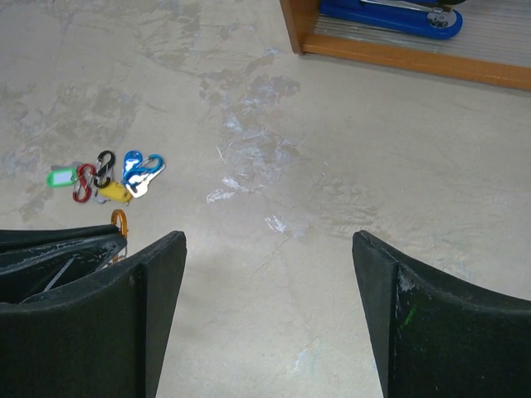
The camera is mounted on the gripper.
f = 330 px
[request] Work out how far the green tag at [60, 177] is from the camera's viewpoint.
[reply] around 425mm
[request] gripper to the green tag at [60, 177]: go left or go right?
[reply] left
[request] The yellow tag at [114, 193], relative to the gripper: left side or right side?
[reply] left
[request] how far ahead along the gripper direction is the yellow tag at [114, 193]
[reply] around 178mm
